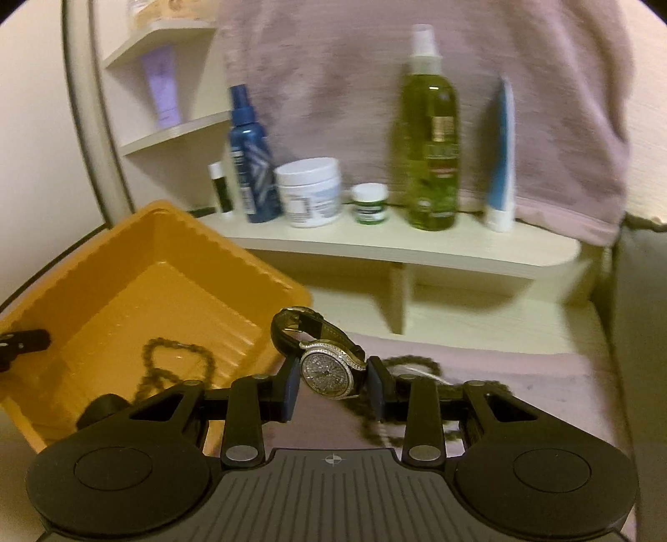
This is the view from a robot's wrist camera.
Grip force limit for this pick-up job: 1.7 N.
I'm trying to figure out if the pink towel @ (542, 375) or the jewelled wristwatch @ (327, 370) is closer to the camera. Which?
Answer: The jewelled wristwatch
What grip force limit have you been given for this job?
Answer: 1.7 N
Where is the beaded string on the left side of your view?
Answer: It is in the orange plastic tray.
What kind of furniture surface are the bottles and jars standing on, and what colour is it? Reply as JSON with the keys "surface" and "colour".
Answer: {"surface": "shelf", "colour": "white"}
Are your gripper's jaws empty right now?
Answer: No, they're holding a wristwatch.
